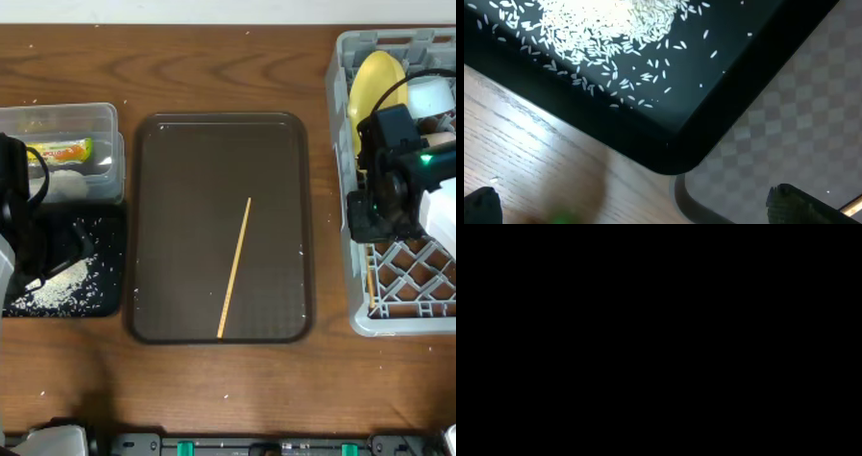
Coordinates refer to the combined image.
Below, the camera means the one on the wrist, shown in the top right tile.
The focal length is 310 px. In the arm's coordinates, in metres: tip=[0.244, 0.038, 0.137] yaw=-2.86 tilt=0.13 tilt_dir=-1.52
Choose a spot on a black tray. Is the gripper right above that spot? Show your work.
Black tray: at (775, 15)
Going straight down, the gripper lands at: (626, 73)
Gap right in the image ≈ 0.104 m
Gap up in the image ≈ 0.044 m
Image right, in the arm's axes = (cos(yaw), sin(yaw)) = (cos(-2.86), sin(-2.86)) = (-0.961, -0.278)
Image up, in the arm's axes = (-sin(yaw), cos(yaw)) = (0.278, -0.961)
Move = gap right × image right + gap up × image up = 0.104 × (-0.961, -0.278) + 0.044 × (0.278, -0.961) = (-0.088, -0.071) m
Target = tip + move = (0.244, 0.038) + (-0.088, -0.071) = (0.156, -0.033) m
Length of the move = √((-0.088)² + (-0.071)²) = 0.113 m
Lined up (within 0.02 m)? 0.113 ≥ 0.02, so no
